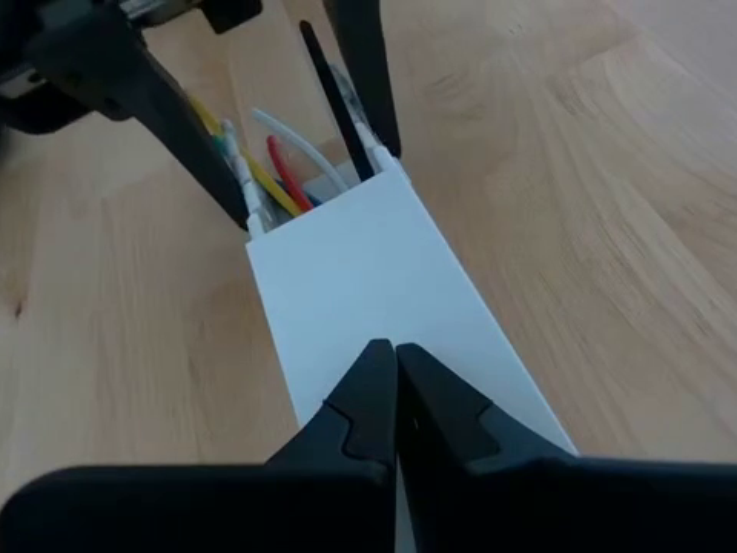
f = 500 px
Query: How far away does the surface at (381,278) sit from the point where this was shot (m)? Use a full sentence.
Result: In camera coordinates, the surface at (381,278) has a depth of 0.130 meters.
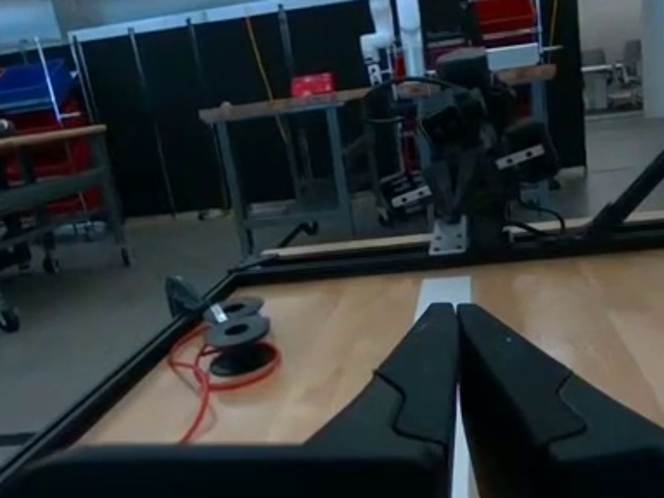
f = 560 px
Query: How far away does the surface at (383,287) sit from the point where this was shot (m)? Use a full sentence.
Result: In camera coordinates, the surface at (383,287) has a depth of 0.731 meters.
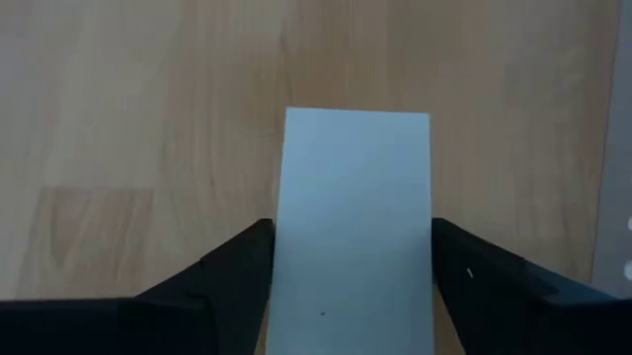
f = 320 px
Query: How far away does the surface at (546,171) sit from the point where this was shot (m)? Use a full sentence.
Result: In camera coordinates, the surface at (546,171) has a depth of 0.118 meters.
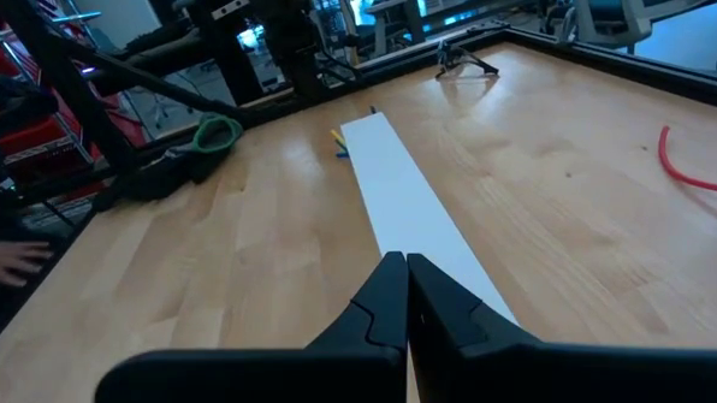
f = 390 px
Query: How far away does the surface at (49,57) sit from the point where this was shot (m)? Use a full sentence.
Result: In camera coordinates, the surface at (49,57) has a depth of 0.614 meters.
